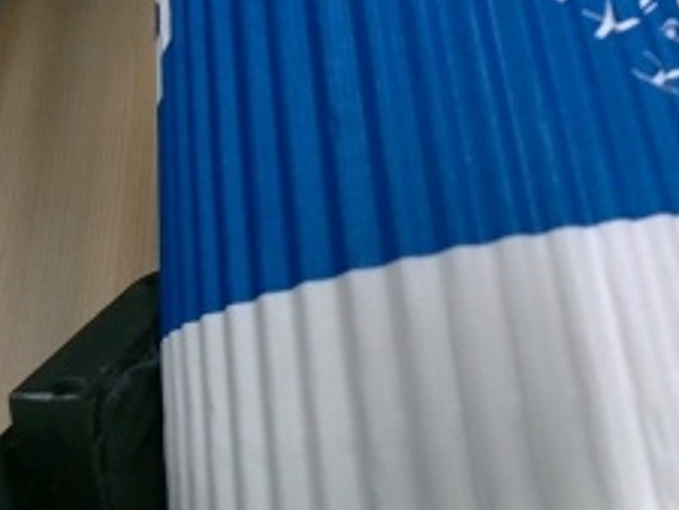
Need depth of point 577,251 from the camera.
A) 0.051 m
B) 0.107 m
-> A
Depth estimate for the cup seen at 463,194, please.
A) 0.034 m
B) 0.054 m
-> B
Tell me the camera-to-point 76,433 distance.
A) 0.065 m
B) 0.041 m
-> A
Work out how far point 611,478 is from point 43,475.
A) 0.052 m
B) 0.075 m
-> A
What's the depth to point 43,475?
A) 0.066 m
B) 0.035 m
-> A
